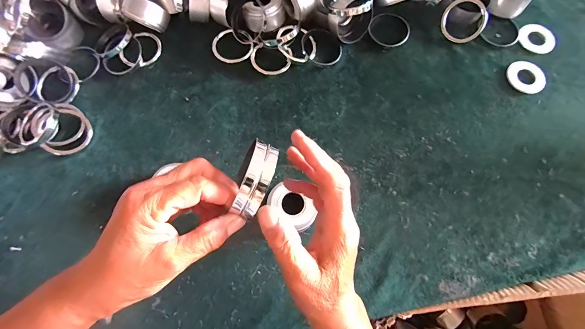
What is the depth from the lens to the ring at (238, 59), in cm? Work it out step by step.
Edge pixels: (211, 46), (253, 46)
Physical size parallel to the image plane ≈ 7.0 cm
Size in pixels = 253 − 211 = 42 px
Focal length ≈ 290 px
Distance = focal length × physical size / size in pixels = 290 × 7.0 / 42 = 48.3 cm
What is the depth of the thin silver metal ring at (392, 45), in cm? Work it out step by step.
Edge pixels: (367, 30), (410, 30)
Physical size parallel to the image plane ≈ 7.3 cm
Size in pixels = 410 − 367 = 43 px
Distance = focal length × physical size / size in pixels = 290 × 7.3 / 43 = 49.2 cm
